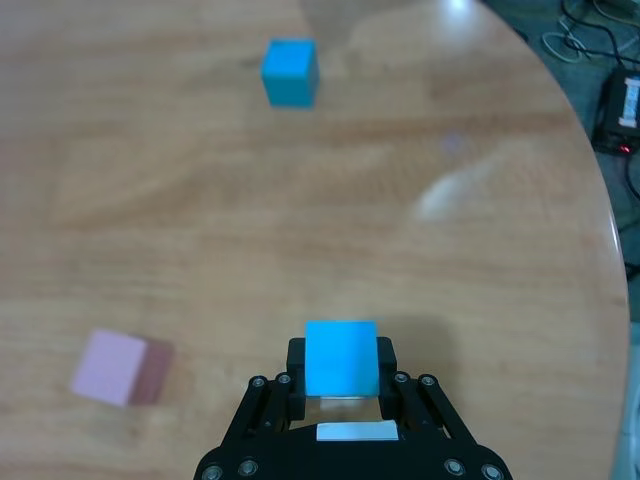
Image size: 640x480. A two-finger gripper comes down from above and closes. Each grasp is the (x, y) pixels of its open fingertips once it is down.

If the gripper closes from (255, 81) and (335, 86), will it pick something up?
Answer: Yes

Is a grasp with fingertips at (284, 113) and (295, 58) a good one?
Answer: Yes

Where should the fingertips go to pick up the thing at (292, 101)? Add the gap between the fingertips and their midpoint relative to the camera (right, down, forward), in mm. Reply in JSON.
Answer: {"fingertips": [[257, 83], [331, 86]], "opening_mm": 53, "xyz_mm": [-15, -109, 268]}

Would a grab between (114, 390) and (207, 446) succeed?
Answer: No

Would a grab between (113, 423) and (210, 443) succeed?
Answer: No

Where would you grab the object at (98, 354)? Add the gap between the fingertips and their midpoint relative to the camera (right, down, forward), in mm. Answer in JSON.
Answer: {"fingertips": [[100, 326], [176, 419]], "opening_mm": 70, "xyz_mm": [-95, 67, 206]}

